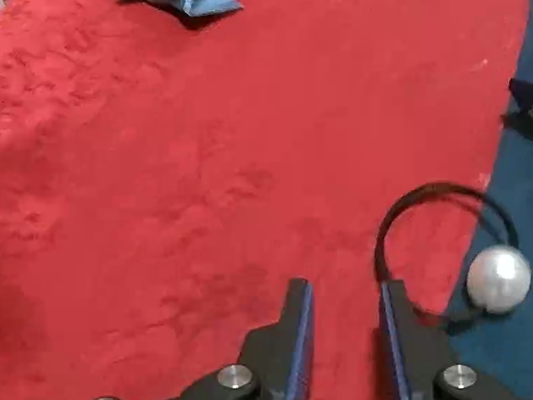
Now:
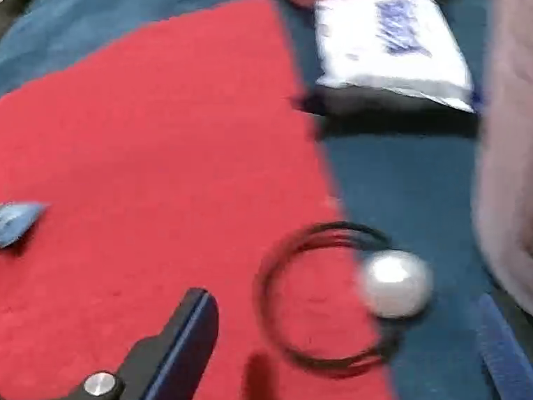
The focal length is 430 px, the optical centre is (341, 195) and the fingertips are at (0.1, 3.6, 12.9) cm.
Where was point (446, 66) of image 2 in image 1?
out of view
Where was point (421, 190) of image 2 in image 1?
out of view
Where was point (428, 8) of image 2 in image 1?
out of view
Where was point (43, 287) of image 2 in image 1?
[199, 69]
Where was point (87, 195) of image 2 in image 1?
[287, 22]
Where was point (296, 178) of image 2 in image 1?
[470, 139]
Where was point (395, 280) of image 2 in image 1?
[505, 274]
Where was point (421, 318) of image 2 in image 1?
[496, 320]
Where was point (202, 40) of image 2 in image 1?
out of view
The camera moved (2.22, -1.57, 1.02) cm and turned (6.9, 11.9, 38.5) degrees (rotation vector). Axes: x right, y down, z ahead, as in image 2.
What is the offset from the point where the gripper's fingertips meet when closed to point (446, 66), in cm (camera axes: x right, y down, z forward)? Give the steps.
Same point in image 1: out of view, so can't triangulate
Depth ~ 21.0 cm
Right of the camera ~ 5.4 cm
Down from the camera ~ -6.6 cm
From the fingertips = (right, down, depth) - fingertips = (5.4, -6.6, 21.0) - (0.1, 3.6, 12.9) = (5.3, -10.2, 8.1) cm
If I closed now, would that point be between the fingertips? no
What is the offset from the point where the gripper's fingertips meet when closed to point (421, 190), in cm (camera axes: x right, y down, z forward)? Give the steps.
Same point in image 1: out of view, so can't triangulate
Depth ~ 19.0 cm
Right of the camera = (x - centre x) * depth / focal length = (421 - 341) * 19.0 / 430 = 3.5 cm
Down from the camera = (y - centre y) * depth / focal length = (190 - 195) * 19.0 / 430 = -0.2 cm
From the fingertips = (right, down, depth) - fingertips = (3.5, -0.2, 19.0) - (0.1, 3.6, 12.9) = (3.4, -3.8, 6.1) cm
If I closed now, would that point be between the fingertips? no
